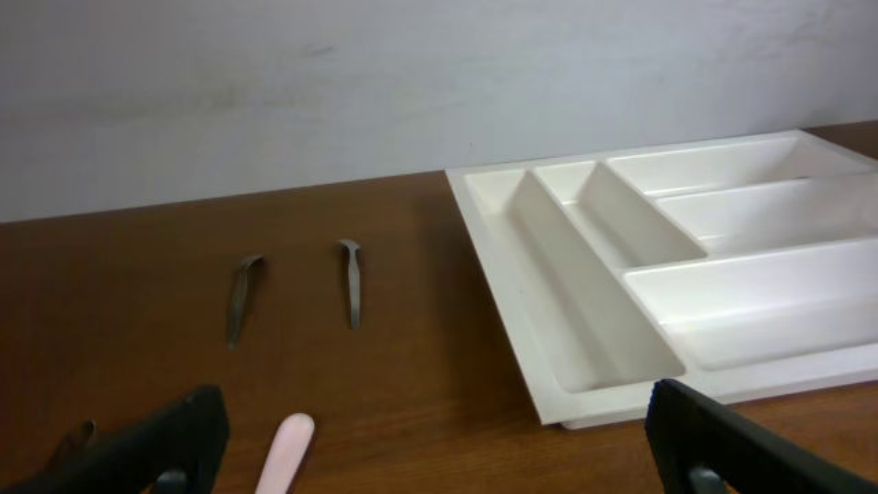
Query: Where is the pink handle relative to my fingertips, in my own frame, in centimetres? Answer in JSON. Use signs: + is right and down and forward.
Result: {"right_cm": -9, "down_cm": 15, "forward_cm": 12}
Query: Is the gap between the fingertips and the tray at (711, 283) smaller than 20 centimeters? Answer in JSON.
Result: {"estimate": false}
